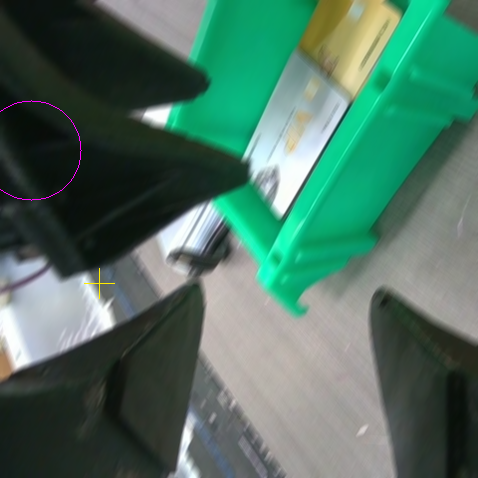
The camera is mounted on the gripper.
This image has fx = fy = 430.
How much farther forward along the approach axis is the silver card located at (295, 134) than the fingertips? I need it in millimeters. 130
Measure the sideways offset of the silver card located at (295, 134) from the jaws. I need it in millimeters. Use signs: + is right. 4
